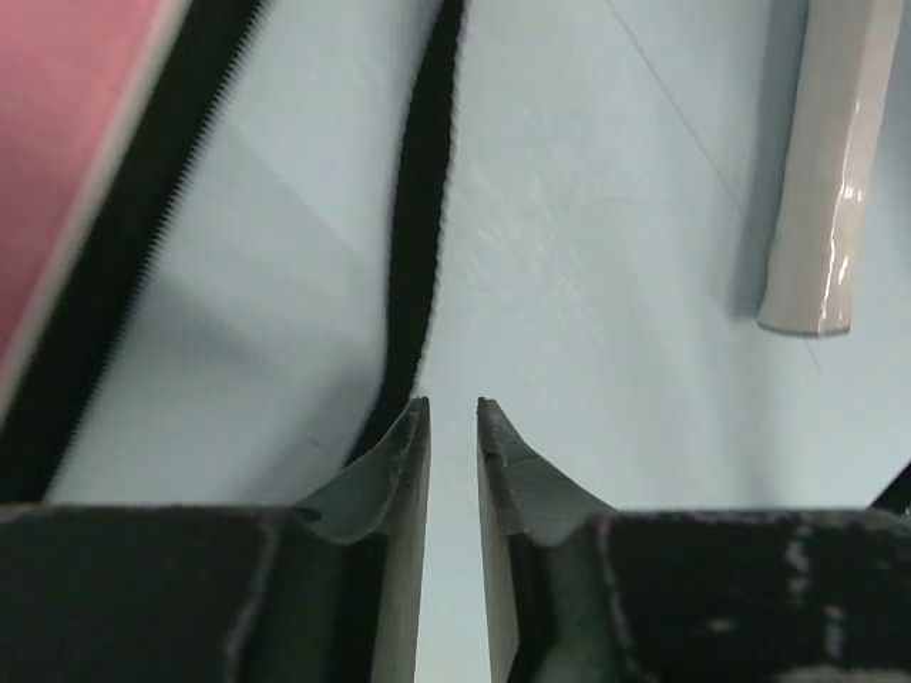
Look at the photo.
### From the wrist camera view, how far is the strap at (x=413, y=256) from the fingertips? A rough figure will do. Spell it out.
Five centimetres

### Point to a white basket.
Not found

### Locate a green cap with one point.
Green cap not found

